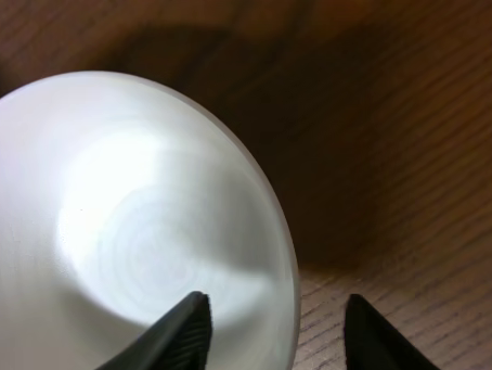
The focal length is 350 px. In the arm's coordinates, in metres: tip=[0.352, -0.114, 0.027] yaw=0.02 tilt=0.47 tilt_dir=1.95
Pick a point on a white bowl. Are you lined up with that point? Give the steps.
White bowl: pixel (115, 239)
Where the gripper would land: (292, 286)
Offset right in the image: about -0.074 m
Offset up in the image: about 0.016 m
Image right, in the arm's axes = (cos(yaw), sin(yaw)) = (cos(0.02), sin(0.02)) = (1.000, 0.020)
Image up, in the arm's axes = (-sin(yaw), cos(yaw)) = (-0.020, 1.000)
Move = offset right * image right + offset up * image up = -0.074 * (1.000, 0.020) + 0.016 * (-0.020, 1.000) = (-0.074, 0.015) m
Goal = tip + move = (0.352, -0.114) + (-0.074, 0.015) = (0.278, -0.099) m
Length of the move = sqrt((-0.074)^2 + 0.015^2) = 0.076 m
Lined up (within 0.02 m)? 0.076 >= 0.02, so no
